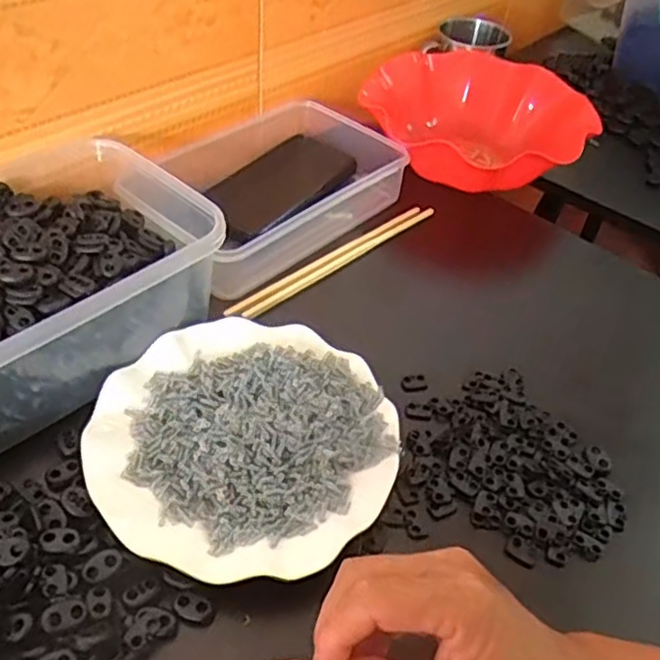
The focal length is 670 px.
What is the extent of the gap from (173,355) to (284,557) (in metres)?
0.166

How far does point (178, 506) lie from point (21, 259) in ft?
0.624

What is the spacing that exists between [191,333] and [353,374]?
11.8 centimetres

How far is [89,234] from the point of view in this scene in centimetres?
46.6

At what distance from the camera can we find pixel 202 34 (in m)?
0.554

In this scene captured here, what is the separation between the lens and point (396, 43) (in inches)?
29.87

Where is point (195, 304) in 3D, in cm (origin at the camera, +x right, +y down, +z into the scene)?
(-9.7, -1.9, 48.5)

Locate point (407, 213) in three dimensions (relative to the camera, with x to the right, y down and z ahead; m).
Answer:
(0.071, -0.107, 0.619)

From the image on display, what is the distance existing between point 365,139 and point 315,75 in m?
0.097

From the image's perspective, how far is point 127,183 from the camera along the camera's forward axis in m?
0.533

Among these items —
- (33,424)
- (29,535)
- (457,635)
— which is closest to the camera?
(457,635)

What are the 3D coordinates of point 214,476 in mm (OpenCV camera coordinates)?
(-66, 84, 382)

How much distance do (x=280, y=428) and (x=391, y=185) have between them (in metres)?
0.324

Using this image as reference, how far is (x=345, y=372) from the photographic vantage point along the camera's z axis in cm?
44.7

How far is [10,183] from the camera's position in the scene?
0.490 meters

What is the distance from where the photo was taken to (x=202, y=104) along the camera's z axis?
594 mm

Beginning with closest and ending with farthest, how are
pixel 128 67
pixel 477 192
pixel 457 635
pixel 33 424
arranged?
pixel 457 635 → pixel 33 424 → pixel 128 67 → pixel 477 192

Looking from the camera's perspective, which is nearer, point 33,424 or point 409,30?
point 33,424

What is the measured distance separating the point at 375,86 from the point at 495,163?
15.2 centimetres

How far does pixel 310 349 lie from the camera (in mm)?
466

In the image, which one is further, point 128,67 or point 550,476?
point 128,67

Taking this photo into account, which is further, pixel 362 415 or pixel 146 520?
pixel 362 415

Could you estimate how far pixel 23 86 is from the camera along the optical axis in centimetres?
46.4
